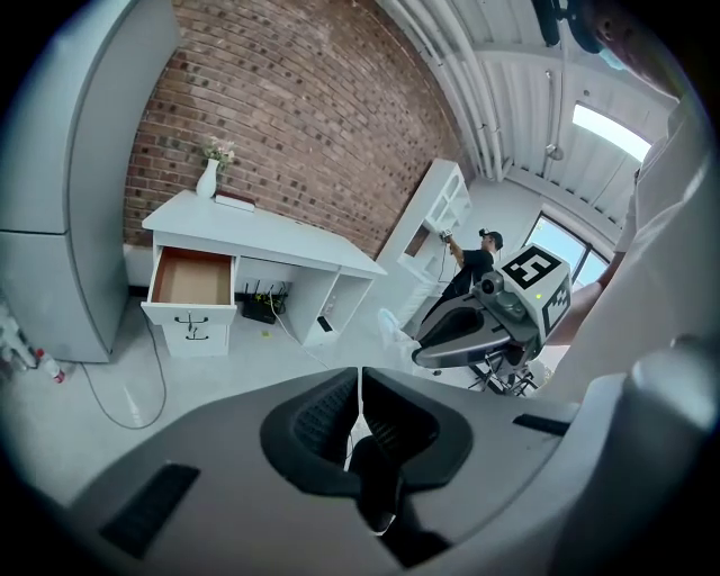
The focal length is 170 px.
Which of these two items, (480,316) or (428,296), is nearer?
(480,316)

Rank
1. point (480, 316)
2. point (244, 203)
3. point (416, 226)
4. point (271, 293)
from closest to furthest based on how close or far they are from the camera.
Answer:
1. point (480, 316)
2. point (244, 203)
3. point (271, 293)
4. point (416, 226)

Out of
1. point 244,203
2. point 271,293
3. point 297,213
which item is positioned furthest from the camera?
point 271,293

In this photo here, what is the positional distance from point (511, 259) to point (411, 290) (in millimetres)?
1590

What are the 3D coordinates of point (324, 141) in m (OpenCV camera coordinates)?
(-0.261, -1.036, 0.982)

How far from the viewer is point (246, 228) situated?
0.668 m

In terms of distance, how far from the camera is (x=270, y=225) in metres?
0.868

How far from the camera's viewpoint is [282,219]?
1075 millimetres

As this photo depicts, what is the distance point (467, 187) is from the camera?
239.5 centimetres

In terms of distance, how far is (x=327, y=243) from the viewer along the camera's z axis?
3.753 ft

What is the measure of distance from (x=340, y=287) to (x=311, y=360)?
647 mm

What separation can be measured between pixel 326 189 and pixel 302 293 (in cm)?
85.3

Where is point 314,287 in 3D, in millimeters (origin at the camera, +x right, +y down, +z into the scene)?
(-334, 9, 1188)

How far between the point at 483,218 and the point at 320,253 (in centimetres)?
271.1

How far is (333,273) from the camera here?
3.400ft

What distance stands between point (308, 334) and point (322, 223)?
0.934m

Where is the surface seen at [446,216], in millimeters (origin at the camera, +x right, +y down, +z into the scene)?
(1106, -911, 1996)

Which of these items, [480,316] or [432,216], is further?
[432,216]

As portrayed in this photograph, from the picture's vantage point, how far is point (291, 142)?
2.869 ft

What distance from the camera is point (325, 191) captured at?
1.246 metres

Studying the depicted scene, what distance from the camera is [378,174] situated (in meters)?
1.410

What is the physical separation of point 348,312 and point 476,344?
1.285m

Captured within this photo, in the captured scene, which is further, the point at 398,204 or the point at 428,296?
the point at 428,296
